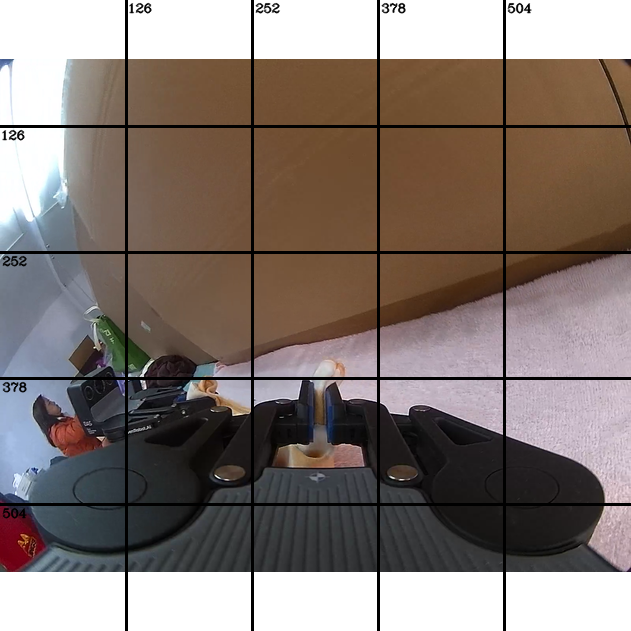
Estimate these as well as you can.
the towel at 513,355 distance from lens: 14.7cm
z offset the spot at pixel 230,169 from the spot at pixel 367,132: 6.4cm
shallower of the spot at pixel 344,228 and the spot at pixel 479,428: the spot at pixel 479,428
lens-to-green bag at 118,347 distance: 115.9cm
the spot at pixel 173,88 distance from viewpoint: 16.9cm
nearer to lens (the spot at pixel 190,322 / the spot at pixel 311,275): the spot at pixel 311,275
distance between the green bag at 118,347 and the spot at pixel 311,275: 129.7cm
